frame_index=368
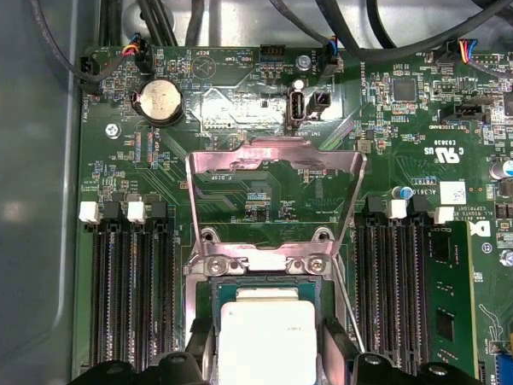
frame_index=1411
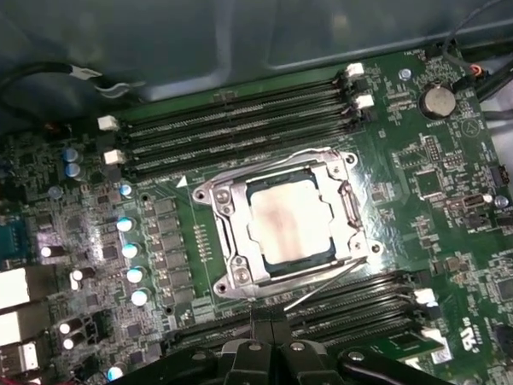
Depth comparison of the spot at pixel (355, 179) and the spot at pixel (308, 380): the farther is the spot at pixel (355, 179).
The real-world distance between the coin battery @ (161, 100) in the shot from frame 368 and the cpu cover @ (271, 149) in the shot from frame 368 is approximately 3 inches.
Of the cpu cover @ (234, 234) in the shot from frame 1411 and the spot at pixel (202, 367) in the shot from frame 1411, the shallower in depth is the spot at pixel (202, 367) in the shot from frame 1411.
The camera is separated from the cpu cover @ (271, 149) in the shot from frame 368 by 4 inches.
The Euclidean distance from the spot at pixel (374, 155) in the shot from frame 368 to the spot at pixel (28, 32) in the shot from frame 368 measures 6 inches.
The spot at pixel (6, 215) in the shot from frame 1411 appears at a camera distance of 7 inches.
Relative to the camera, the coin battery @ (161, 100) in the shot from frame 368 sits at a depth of 6 inches.
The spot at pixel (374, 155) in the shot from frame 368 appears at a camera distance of 7 inches.
